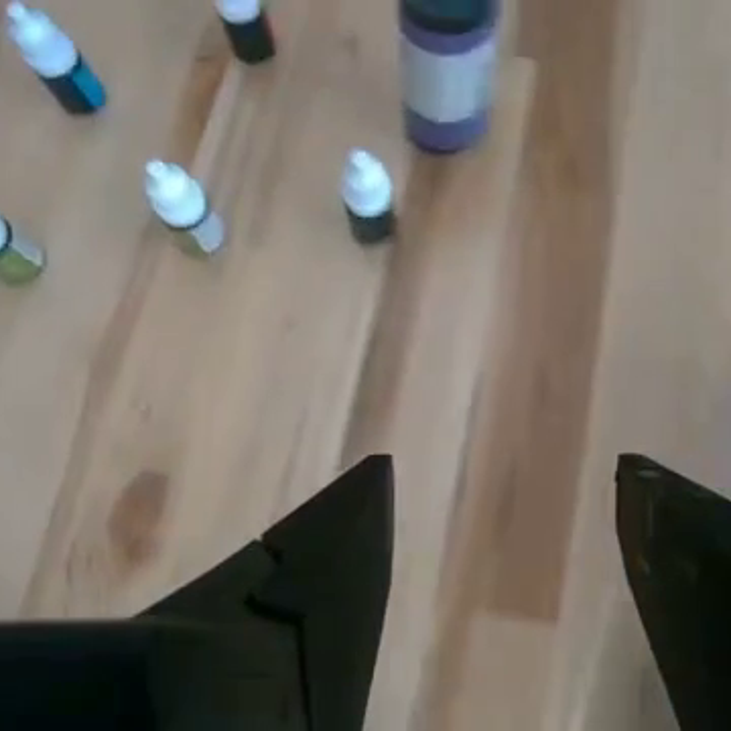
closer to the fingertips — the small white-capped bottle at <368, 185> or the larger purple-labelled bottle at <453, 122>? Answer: small white-capped bottle
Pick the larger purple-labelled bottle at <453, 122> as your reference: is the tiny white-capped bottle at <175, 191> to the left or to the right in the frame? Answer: left
